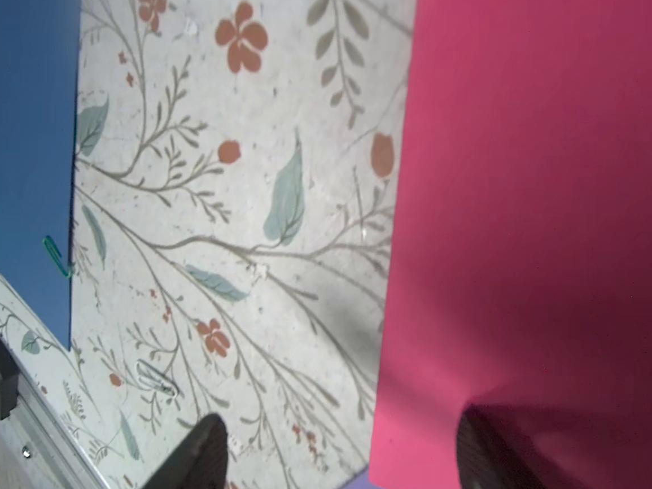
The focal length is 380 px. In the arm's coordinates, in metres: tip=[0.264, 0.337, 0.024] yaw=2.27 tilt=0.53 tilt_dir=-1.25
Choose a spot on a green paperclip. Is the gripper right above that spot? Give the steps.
Green paperclip: at (48, 242)
Spot straight below the gripper: (375, 397)
Error right in the image ≈ -0.172 m
Error up in the image ≈ 0.015 m
Image right, in the arm's axes = (cos(yaw), sin(yaw)) = (cos(2.27), sin(2.27)) = (-0.644, 0.765)
Image up, in the arm's axes = (-sin(yaw), cos(yaw)) = (-0.765, -0.644)
Move = error right × image right + error up × image up = -0.172 × (-0.644, 0.765) + 0.015 × (-0.765, -0.644) = (0.099, -0.141) m
Target = tip + move = (0.264, 0.337) + (0.099, -0.141) = (0.363, 0.196) m
Length of the move = √(0.099² + (-0.141)²) = 0.172 m
Lined up (within 0.02 m)? 0.172 ≥ 0.02, so no
